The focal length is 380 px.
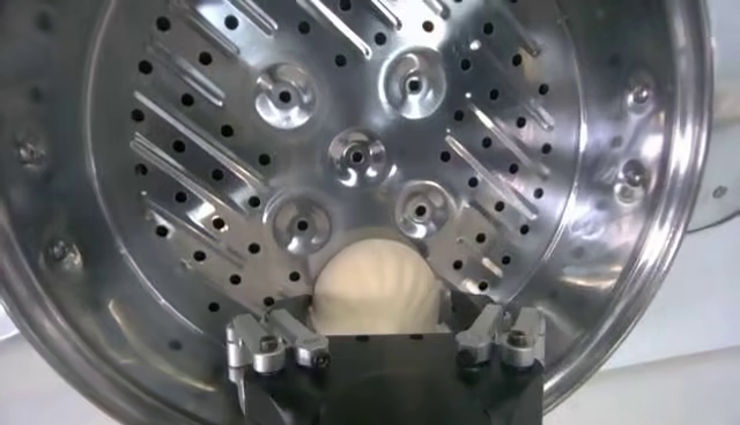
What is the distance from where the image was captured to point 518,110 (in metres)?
0.237

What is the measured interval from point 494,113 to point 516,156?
3.0cm

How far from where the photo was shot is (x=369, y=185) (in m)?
0.229

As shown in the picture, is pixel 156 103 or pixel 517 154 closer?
pixel 156 103

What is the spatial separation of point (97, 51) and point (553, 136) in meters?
0.259

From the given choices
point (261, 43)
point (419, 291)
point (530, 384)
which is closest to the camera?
point (530, 384)

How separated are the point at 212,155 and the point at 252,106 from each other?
0.038 meters

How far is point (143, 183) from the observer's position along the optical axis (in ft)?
0.716

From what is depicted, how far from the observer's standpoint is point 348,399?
0.403ft

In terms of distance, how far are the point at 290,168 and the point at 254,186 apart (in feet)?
0.080

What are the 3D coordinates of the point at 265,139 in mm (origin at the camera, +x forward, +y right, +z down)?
(223, -63, -45)

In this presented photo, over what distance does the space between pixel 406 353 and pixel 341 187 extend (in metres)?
0.108

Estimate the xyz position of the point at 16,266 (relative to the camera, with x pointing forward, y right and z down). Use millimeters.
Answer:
(162, -152, 21)

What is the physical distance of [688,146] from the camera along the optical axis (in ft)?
0.682

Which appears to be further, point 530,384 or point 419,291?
point 419,291

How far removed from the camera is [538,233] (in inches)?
9.71

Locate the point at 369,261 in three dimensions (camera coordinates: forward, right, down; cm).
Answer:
(22.4, -0.3, 2.6)

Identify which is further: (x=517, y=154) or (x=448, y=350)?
(x=517, y=154)

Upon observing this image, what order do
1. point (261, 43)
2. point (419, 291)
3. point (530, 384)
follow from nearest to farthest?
point (530, 384)
point (261, 43)
point (419, 291)

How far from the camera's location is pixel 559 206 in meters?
0.243

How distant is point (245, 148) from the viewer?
22.4 cm

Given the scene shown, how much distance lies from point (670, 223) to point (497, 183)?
9.7cm

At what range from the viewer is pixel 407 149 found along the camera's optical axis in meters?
0.233
